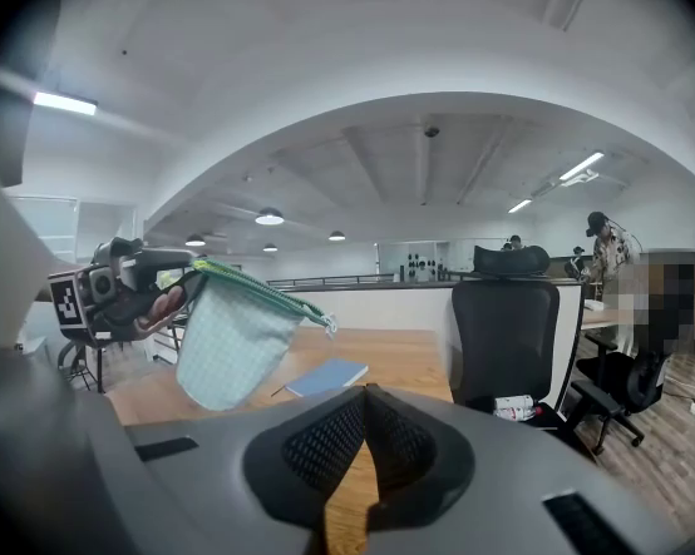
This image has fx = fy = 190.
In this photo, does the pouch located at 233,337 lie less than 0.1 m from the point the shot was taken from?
No
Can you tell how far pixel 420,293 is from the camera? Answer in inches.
33.7 in
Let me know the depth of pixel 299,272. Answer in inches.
251.1 in
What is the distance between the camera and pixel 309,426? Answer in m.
0.061 m
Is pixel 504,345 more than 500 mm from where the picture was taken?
Yes
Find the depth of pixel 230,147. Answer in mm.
1407 mm
